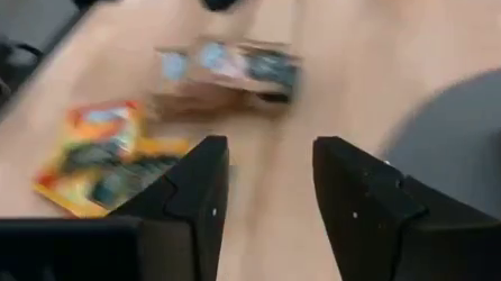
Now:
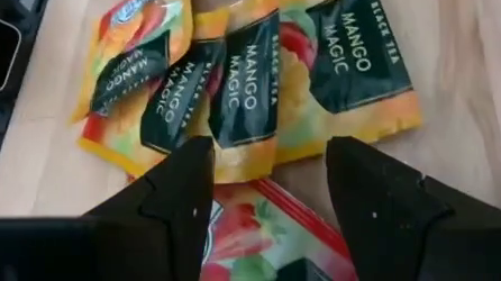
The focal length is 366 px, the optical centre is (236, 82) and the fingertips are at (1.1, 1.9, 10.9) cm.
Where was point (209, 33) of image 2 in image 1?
[148, 153]
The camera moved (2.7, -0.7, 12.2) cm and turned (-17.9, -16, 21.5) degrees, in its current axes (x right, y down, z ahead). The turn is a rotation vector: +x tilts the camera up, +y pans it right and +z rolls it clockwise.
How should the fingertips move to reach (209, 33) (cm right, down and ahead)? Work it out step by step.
Same point in image 1: (148, 153)
Lens distortion: small
Corrected for the turn = (148, 153) rotated by (17.9, 16, -21.5) degrees = (261, 47)
Disparity in x = 261 - 209 = 52 px
Pixels from centre = 261 - 236 = 25 px
Depth = (focal length · move right - pixels from centre · move ahead) / disparity = (366 · 2.7 - 25 · 12.2) / 52 = (988.2 - 305) / 52 = 683.2 / 52 = 13.1 cm
Right of the camera = (x - centre x) · depth / focal length = (209 - 236) · 13.1 / 366 = -1.0 cm
Down from the camera = (y - centre y) · depth / focal length = (33 - 82) · 13.1 / 366 = -1.8 cm
From the fingertips = (right, down, depth) - fingertips = (-1.0, -1.8, 13.1) - (1.1, 1.9, 10.9) = (-2.1, -3.7, 2.2) cm
If I closed now, would that point be between the fingertips? no
